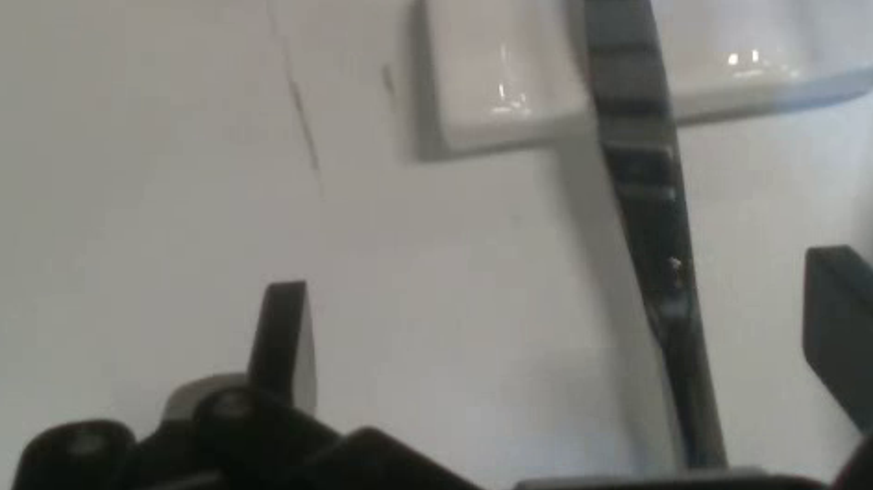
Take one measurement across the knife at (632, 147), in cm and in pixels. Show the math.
Actual span ≈ 1.8 cm
Endpoints: (601, 153), (678, 139)
Span in the image = sqrt((678 - 601)^2 + (153 - 139)^2) = 78 px
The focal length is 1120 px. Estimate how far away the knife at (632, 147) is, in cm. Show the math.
Depth = focal length * actual span / span in the image = 1120 * 1.8 / 78 = 25.8 cm
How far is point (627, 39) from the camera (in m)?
0.26
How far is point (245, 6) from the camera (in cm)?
29.8
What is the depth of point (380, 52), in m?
0.29
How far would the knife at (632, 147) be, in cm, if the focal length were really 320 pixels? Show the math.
Depth = focal length * actual span / span in the image = 320 * 1.8 / 78 = 7.4 cm
